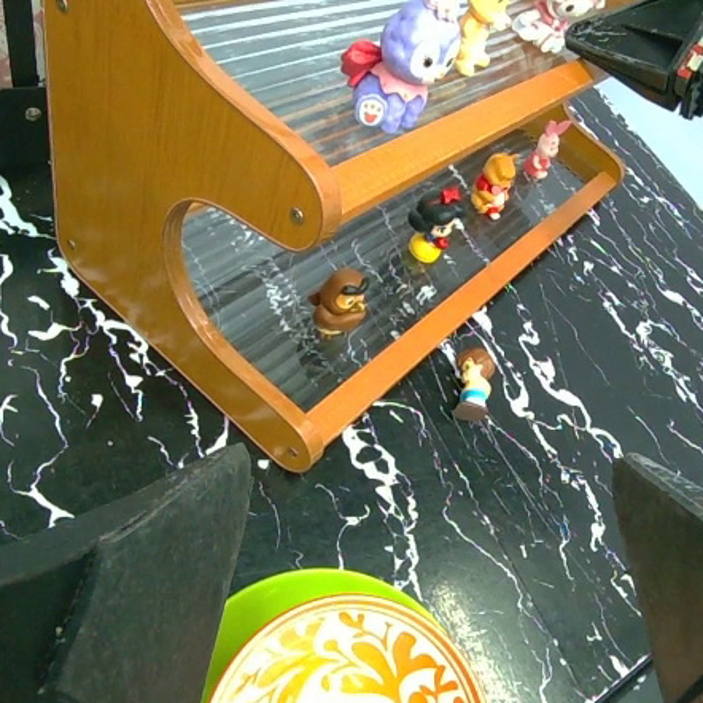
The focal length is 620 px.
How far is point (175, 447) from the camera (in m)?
0.322
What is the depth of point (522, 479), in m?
0.408
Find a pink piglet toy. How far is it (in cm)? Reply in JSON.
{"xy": [538, 166], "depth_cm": 56.8}
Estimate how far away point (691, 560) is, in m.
0.105
